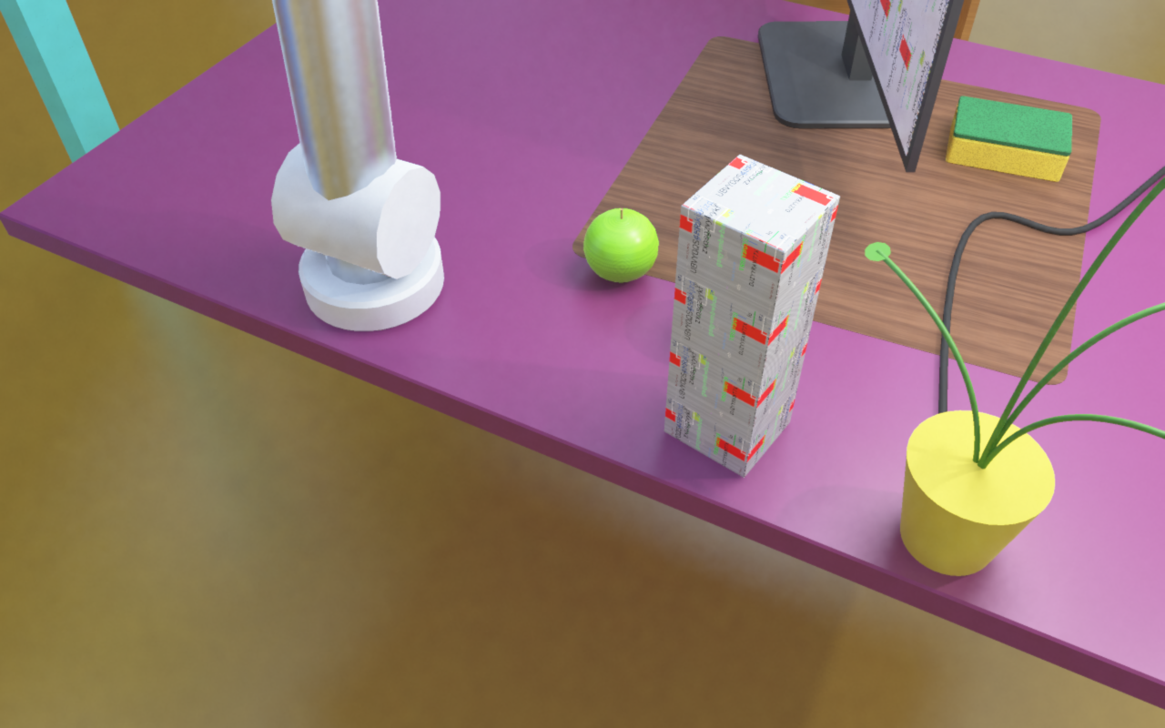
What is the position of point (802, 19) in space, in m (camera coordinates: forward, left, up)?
(1.231, -0.274, 0.430)

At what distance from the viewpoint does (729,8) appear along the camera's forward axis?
125.2cm

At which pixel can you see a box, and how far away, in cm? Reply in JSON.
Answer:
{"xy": [744, 308], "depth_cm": 63.9}

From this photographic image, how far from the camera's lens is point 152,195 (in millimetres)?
1002

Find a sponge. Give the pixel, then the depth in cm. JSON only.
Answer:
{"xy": [1010, 138], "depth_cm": 98.5}

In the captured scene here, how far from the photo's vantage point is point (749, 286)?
623 mm

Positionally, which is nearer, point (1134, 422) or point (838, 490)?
point (1134, 422)

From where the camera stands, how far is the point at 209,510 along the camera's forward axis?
151.5cm

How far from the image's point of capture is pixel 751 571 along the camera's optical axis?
1.43m

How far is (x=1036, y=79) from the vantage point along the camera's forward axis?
112.9 centimetres

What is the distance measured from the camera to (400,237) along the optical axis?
816 millimetres

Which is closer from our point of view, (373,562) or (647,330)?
(647,330)

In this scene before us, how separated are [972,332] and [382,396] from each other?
3.490 feet

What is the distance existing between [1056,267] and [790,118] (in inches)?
12.42

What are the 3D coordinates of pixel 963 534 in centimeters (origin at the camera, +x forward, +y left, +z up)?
(64.0, -24.7, -11.1)

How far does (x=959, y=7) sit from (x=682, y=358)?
0.35 m

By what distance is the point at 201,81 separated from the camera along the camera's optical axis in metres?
1.15

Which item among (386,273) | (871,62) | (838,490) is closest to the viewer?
(838,490)

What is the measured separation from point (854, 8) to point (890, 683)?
0.85 meters
